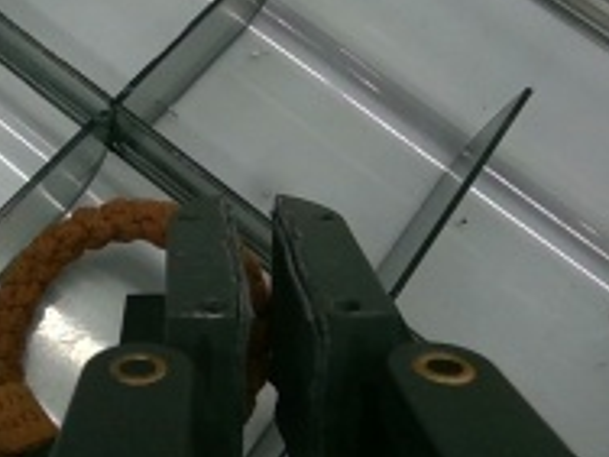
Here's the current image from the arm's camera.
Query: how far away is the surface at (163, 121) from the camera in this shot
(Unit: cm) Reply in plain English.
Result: The distance between the lens and the surface at (163, 121) is 14.8 cm.
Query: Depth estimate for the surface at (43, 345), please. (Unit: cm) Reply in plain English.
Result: The distance from the camera to the surface at (43, 345) is 12.5 cm.
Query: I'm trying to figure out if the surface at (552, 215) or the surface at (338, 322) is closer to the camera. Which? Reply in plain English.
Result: Comparing the surface at (552, 215) and the surface at (338, 322), the smaller distance from the camera belongs to the surface at (338, 322).
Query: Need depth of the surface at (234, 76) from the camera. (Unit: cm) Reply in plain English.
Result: The surface at (234, 76) is at a depth of 15.8 cm.
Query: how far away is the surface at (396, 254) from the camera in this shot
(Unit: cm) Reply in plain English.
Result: From the viewpoint of this photo, the surface at (396, 254) is 14.4 cm away.
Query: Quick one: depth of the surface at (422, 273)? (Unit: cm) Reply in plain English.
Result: The surface at (422, 273) appears at a camera distance of 15.3 cm.
